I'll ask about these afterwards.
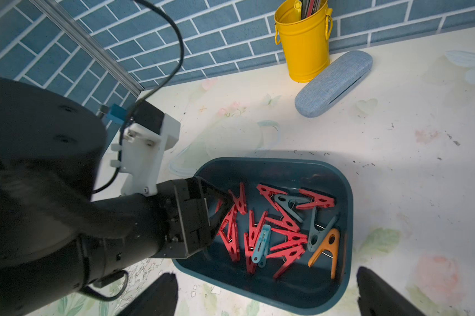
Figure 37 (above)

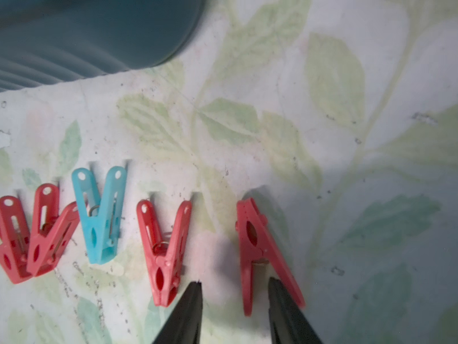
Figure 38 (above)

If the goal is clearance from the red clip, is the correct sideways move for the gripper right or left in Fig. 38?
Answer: right
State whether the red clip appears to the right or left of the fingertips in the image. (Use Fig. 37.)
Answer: right
